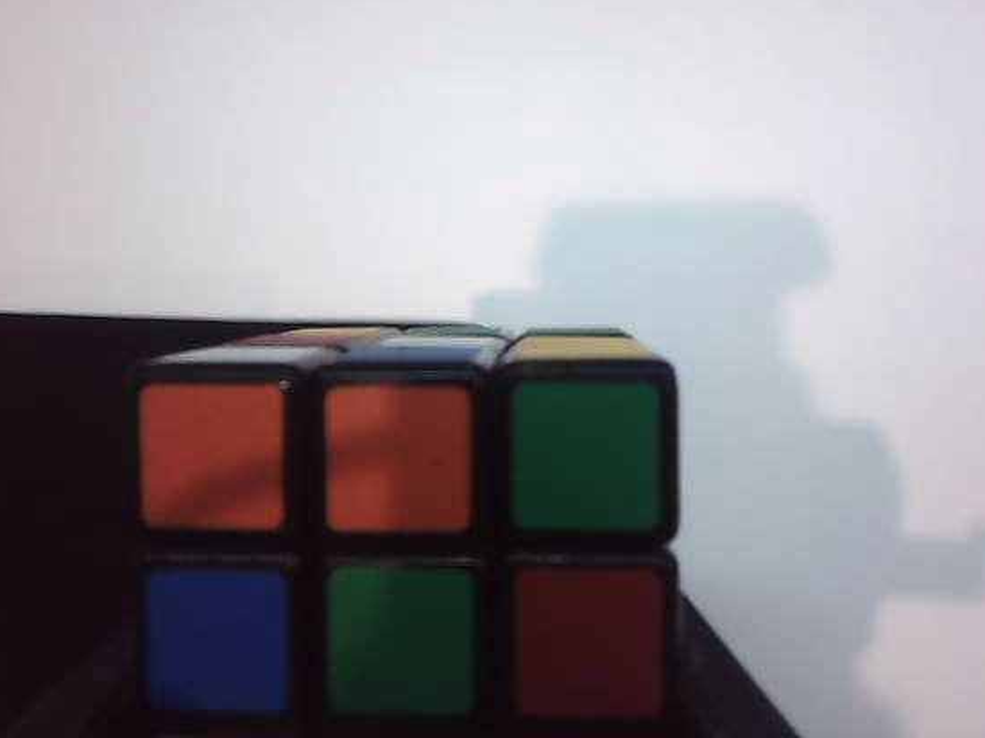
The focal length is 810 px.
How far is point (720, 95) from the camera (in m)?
0.260
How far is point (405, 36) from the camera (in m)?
0.278
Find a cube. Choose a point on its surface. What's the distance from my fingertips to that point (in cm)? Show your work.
Where the fingertips would meet: pixel (428, 622), depth ≈ 9.6 cm
Cube: pixel (400, 620), depth ≈ 8.4 cm
Ahead = object depth - fingertip depth = 8.4 - 9.6 = -1.2 cm
Right of the fingertips ≈ -0.2 cm
Down from the fingertips ≈ -0.5 cm
Straight-line distance = sqrt(ahead^2 + right^2 + down^2) = sqrt((-1.2)^2 + (-0.2)^2 + (-0.5)^2) = 1.3 cm
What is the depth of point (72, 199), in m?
0.286
